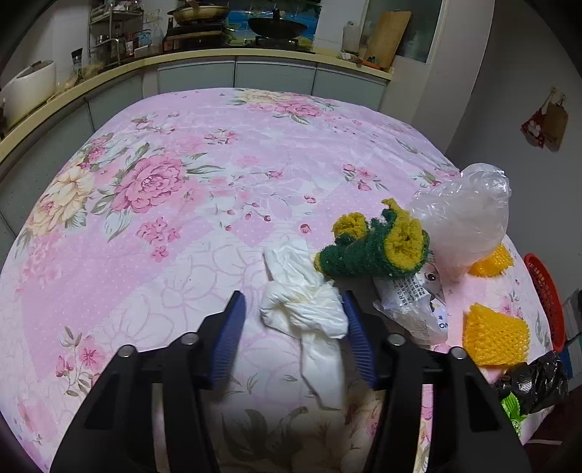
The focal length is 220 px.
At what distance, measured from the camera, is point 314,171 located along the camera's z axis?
0.212m

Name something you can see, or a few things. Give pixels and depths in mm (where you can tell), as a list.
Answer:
- clear plastic bag (465,215)
- green-and-yellow scrubber (374,247): 92 mm
- white wrapper (411,309): 92 mm
- crumpled white tissue (303,309): 105 mm
- pink floral table (174,204): 158 mm

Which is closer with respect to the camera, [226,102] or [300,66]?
[226,102]

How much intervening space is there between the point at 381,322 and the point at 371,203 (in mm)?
131

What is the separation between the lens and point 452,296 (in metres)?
0.141

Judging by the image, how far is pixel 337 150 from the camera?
0.251 metres

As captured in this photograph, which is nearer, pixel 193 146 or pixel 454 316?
pixel 454 316

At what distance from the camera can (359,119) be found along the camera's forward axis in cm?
34.3

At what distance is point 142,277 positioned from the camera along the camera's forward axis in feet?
0.383

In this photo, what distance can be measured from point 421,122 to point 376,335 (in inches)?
41.21

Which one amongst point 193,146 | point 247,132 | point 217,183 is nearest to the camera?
point 217,183

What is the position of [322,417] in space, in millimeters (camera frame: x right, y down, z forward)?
(15, 84, 83)

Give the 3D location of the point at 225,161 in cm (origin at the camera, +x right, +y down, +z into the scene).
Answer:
(-6.3, -7.9, 20.2)

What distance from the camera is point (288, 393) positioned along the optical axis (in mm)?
90

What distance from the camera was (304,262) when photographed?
0.140 m

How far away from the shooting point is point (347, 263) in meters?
0.113

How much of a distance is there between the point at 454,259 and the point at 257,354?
139 millimetres

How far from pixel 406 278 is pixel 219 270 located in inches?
4.11
